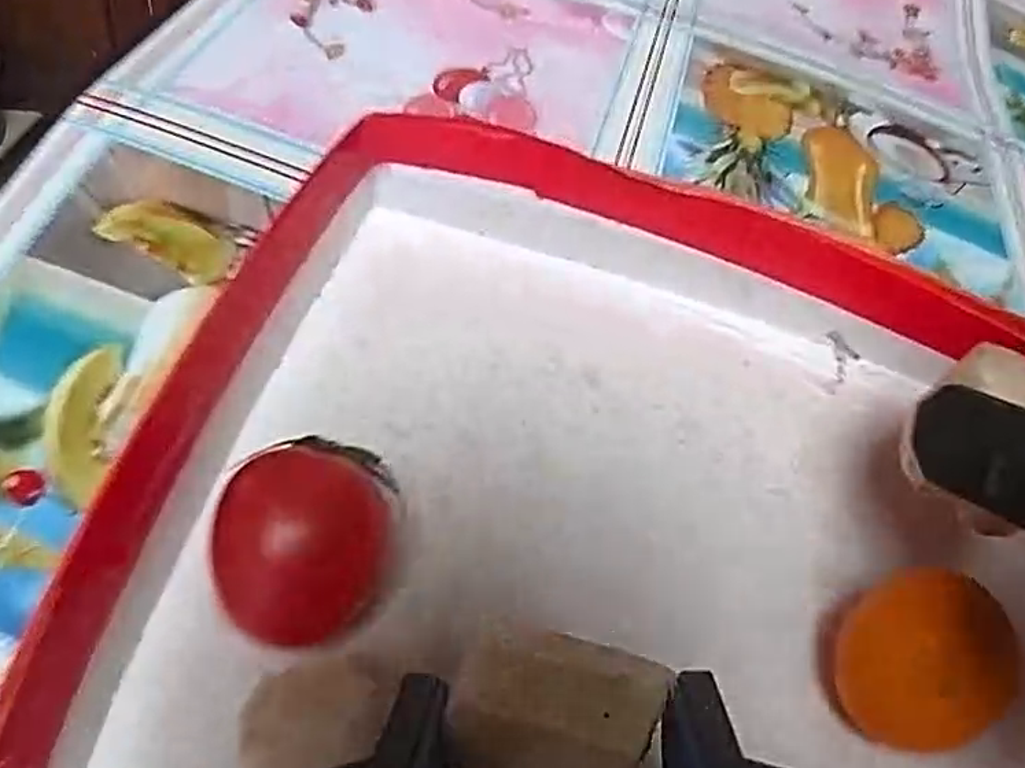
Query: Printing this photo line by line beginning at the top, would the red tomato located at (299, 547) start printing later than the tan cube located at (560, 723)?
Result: no
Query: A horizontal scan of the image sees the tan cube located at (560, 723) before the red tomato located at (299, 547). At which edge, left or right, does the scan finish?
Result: left
